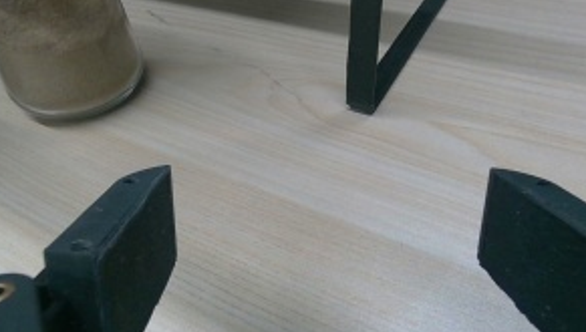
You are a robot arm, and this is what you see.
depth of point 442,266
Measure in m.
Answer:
I'd say 0.074 m.
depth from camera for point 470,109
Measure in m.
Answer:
Somewhere near 0.106 m.
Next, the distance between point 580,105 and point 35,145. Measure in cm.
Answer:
Roughly 13.0 cm in a straight line.
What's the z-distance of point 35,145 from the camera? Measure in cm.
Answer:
The camera is 10.2 cm from point 35,145.
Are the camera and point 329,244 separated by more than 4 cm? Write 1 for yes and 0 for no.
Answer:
1
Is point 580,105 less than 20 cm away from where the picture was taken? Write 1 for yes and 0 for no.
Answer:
1
